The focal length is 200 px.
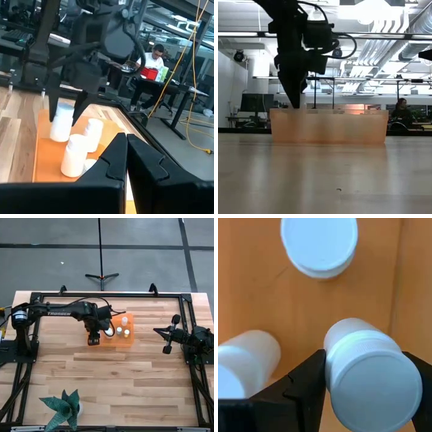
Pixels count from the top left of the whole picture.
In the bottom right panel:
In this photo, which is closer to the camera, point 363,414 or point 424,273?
point 363,414

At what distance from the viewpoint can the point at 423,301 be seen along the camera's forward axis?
0.17 metres

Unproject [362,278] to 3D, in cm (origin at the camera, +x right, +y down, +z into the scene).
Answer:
(3.2, -3.9, 16.6)

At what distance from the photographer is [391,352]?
0.07m

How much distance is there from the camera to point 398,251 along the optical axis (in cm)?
16.2

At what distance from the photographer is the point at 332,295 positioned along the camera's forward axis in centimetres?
17.0

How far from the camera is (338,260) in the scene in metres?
0.10

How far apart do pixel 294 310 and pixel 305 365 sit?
0.310 feet

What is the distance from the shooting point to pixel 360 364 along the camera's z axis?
0.07 meters

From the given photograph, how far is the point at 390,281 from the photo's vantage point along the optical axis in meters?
0.17

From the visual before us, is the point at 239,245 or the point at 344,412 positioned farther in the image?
the point at 239,245

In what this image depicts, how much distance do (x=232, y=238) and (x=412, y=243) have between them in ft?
0.48

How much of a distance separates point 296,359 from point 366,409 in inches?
4.40

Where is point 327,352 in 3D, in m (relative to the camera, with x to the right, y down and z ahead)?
(0.002, 0.014, 0.101)

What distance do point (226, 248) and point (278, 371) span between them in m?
0.11

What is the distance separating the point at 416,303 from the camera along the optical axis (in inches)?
6.64

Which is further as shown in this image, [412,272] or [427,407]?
[412,272]
